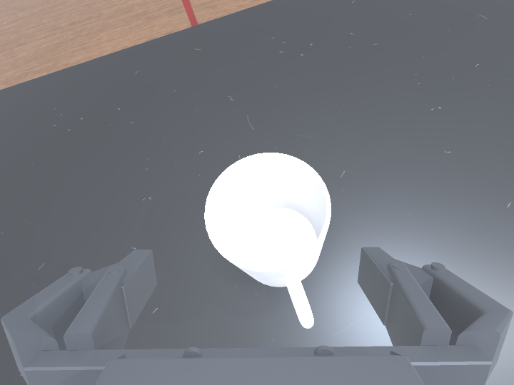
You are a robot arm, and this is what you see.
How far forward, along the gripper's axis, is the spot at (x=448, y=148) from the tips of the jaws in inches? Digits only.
7
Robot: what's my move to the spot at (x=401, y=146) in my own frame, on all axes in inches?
7 right; 1 up; 8 forward
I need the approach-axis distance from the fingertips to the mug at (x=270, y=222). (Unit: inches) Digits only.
6
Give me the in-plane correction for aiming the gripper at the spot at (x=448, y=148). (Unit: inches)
8 right; 1 up
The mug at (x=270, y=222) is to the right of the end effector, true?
Yes
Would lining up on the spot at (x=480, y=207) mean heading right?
Yes
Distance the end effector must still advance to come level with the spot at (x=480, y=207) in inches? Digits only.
5
